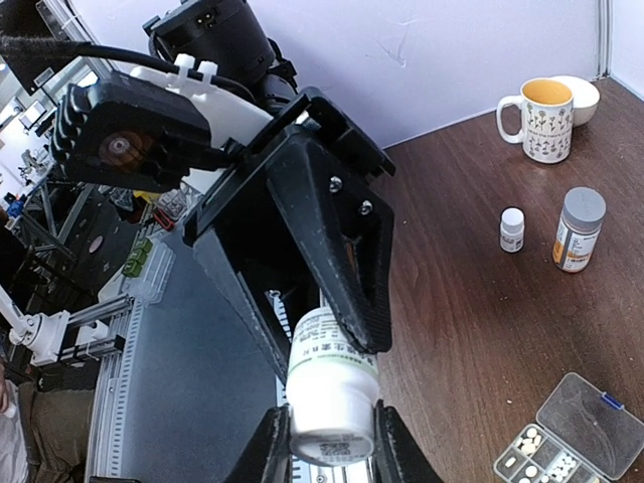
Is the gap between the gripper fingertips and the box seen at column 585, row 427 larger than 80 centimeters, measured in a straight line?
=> no
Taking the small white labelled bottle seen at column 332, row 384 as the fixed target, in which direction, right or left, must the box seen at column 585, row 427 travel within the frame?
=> left
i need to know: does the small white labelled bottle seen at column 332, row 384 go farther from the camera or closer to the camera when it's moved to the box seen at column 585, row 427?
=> farther
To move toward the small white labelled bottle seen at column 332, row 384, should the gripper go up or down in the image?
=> up
